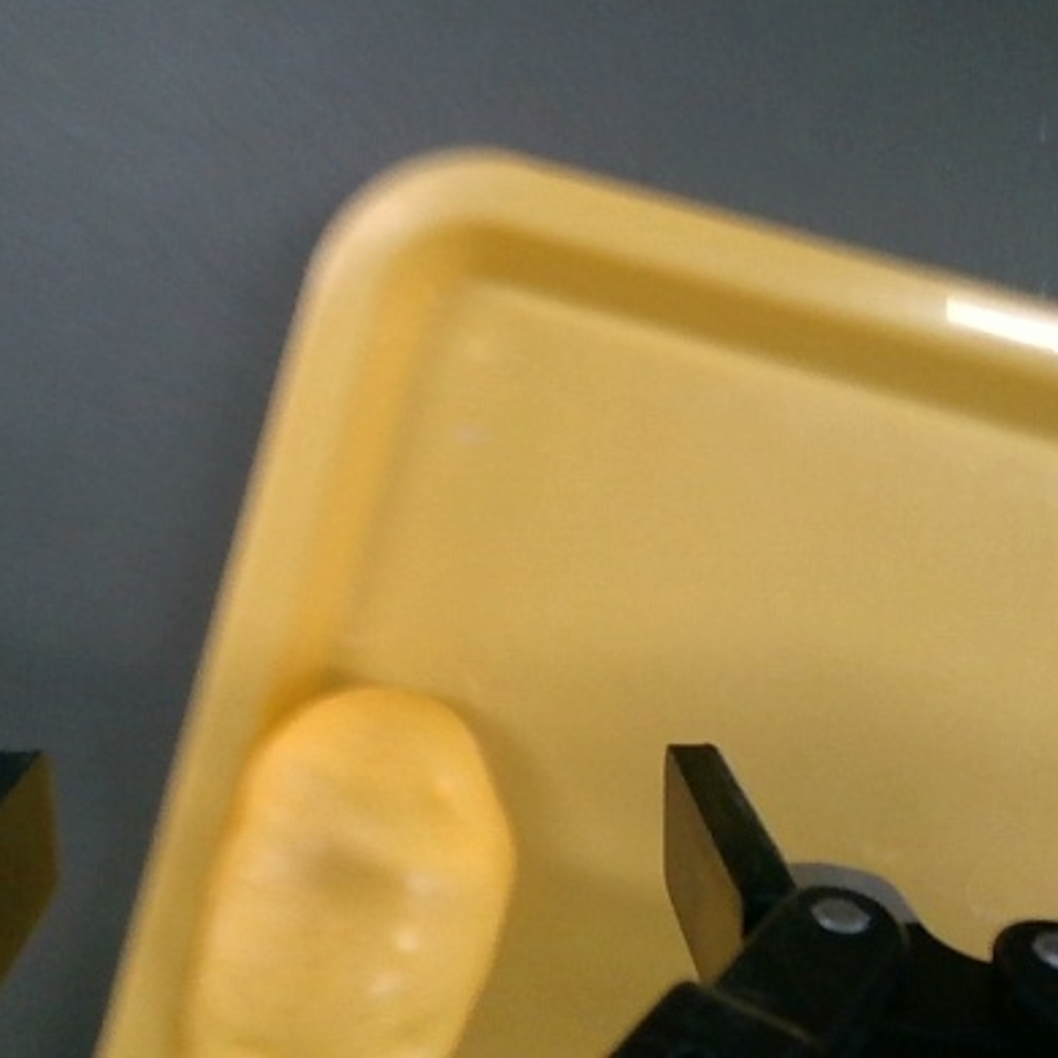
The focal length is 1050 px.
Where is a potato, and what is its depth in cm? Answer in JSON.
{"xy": [358, 883], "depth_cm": 21.2}
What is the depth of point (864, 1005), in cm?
9.2
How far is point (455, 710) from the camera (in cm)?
26.0
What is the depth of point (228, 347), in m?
0.264
